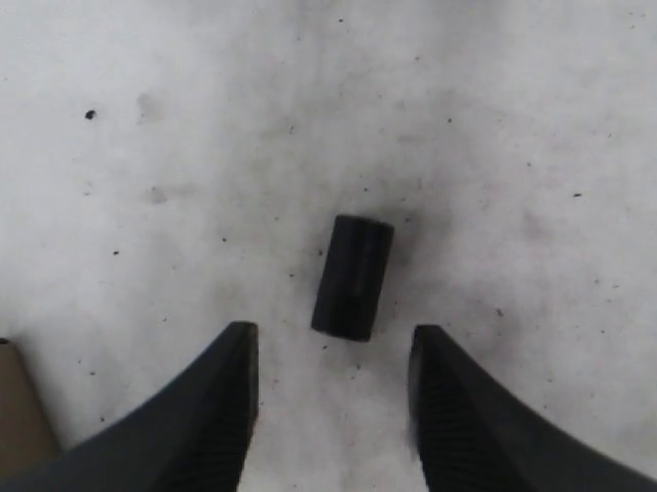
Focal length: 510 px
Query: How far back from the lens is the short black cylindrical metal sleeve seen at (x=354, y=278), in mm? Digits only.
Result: 139
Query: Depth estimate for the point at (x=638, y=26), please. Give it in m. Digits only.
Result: 0.15
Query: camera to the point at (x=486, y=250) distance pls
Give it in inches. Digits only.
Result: 6
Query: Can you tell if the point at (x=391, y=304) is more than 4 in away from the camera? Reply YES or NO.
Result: YES.
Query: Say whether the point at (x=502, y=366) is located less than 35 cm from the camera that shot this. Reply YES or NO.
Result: YES.
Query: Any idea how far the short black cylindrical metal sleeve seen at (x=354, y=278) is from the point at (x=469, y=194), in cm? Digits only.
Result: 4
